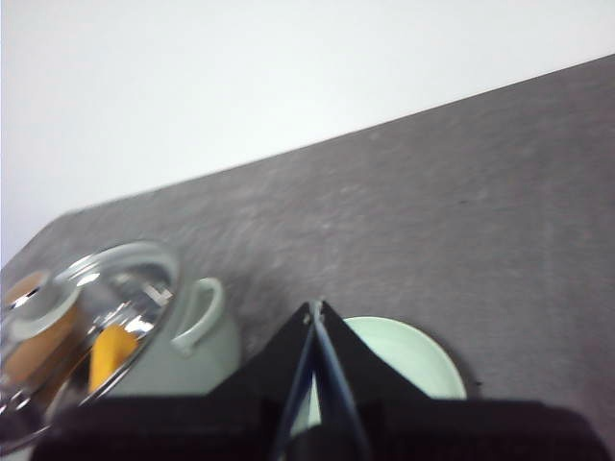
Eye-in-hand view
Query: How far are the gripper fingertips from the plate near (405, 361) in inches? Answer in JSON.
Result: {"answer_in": 11.3}
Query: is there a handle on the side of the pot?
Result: yes, there is
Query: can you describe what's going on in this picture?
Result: a black gripper reaches in from the bottom of the view. to the left there's a grey-green pot with a handle, along with shiny metal, something yellow-orange and a brown rounded object. a pale green round dish lies partly hidden behind the gripper, and the area behind is plain white.
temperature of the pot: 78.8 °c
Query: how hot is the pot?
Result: the pot is at 78.8 °c.
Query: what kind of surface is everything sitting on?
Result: a flat dark grey surface
